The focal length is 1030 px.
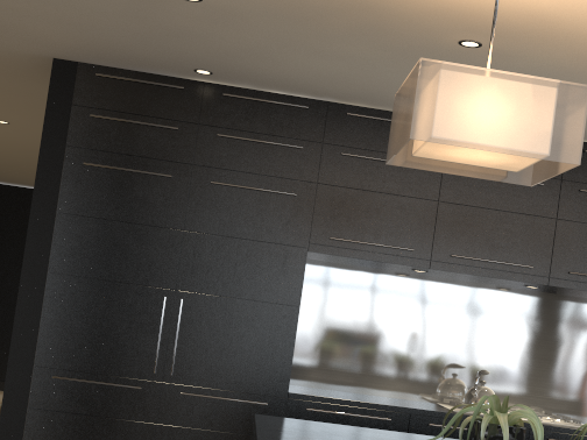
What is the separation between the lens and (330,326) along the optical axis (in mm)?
6577

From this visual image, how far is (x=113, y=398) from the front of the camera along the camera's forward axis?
19.0 feet

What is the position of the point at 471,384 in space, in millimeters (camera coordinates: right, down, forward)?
(1155, 1072, 6584)

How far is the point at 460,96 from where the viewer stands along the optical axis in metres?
3.17

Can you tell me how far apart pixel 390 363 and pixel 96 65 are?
2.57 m

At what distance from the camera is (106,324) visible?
583 centimetres

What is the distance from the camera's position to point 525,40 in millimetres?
4308

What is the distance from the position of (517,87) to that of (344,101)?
285 centimetres

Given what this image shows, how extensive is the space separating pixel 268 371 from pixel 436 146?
9.14 ft

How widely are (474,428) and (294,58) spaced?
103 inches

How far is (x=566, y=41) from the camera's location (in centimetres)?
424

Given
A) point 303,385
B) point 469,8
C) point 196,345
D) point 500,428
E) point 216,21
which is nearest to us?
point 500,428

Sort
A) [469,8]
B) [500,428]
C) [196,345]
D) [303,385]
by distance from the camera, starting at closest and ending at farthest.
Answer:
[500,428] → [469,8] → [196,345] → [303,385]

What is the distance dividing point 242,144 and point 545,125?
2983mm

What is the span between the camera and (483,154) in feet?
11.1

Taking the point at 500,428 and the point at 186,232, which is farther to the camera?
the point at 186,232

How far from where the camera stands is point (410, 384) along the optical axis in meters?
6.57

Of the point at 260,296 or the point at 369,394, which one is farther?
the point at 369,394

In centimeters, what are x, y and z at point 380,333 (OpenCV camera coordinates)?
(56, 73, 659)

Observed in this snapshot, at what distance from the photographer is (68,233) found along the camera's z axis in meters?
5.87

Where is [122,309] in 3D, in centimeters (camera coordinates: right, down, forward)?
(-96, 50, 584)

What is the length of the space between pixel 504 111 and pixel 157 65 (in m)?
3.01
